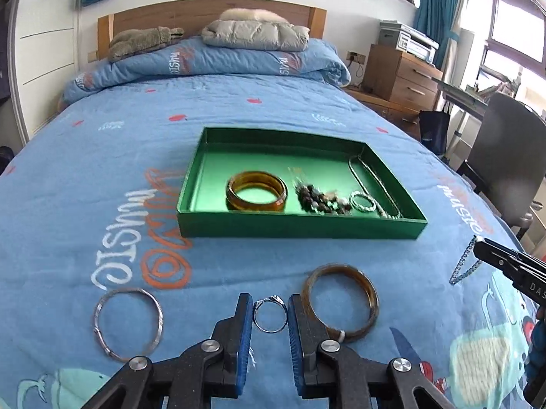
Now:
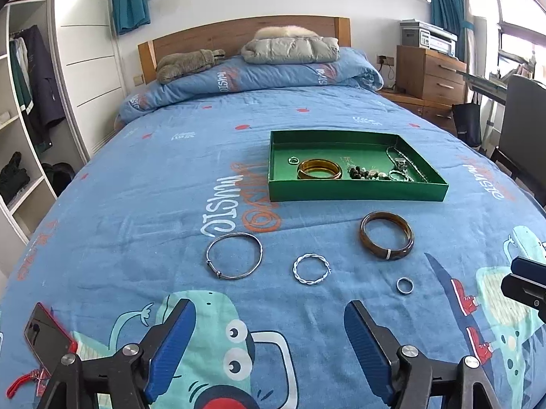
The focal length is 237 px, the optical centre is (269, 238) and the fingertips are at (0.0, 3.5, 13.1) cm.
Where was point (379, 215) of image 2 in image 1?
[332, 269]
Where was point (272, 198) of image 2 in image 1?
[183, 232]
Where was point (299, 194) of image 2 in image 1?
[221, 229]
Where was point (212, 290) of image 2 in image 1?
[102, 373]
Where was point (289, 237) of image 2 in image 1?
[199, 301]
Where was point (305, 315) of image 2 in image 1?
out of view
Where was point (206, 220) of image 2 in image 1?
[99, 260]
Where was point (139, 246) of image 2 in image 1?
[31, 288]
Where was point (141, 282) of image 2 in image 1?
[34, 343]
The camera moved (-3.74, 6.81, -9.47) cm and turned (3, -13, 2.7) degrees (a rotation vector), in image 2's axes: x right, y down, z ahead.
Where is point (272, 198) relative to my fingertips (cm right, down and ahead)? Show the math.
In image 1: (183, 232)
Lens distortion: small
With the camera's turn undone = (183, 232) rotated by (-3, 13, -2.7) degrees = (240, 247)
Parallax in y = 247 - 198 = 49 px
Pixels from centre = 247 - 238 = 9 px
Depth = (focal length * move down - pixels from centre * move ahead) / parallax = (237 * 6.81 - 9 * (-9.47)) / 49 = (1613.97 - (-85.23)) / 49 = 1699.2 / 49 = 34.7 cm
Right of the camera ~ 0.3 cm
Down from the camera ~ -6.0 cm
Offset = (right, down, depth) - fingertips = (0.3, -6.0, 34.7) - (0.0, 3.5, 13.1) = (0.3, -9.5, 21.6) cm
Would the fingertips close on that exact spot? no
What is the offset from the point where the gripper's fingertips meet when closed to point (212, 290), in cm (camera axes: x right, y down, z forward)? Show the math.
In image 1: (102, 373)
Lens distortion: too large to triangulate
Estimated depth ~ 25.1 cm
Right of the camera ~ -6.3 cm
Down from the camera ~ 5.7 cm
Offset = (right, down, depth) - fingertips = (-6.3, 5.7, 25.1) - (0.0, 3.5, 13.1) = (-6.3, 2.2, 12.0) cm
Would the fingertips close on that exact spot? no
